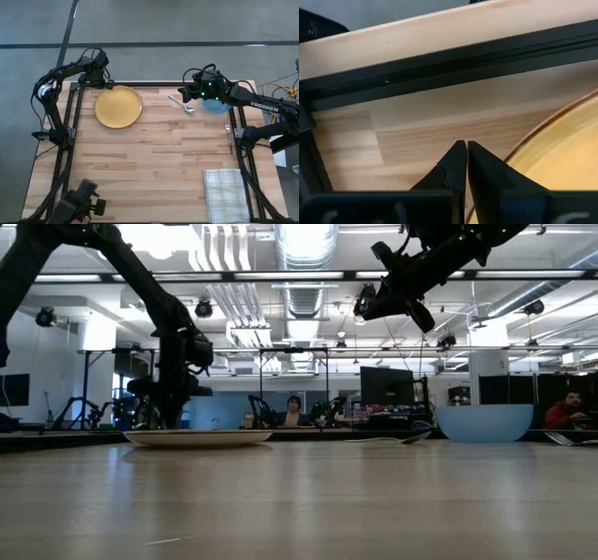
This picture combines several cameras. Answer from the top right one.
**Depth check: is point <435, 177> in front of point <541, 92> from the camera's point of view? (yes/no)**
Yes

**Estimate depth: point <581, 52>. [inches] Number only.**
4.9

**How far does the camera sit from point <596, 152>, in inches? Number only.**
5.2

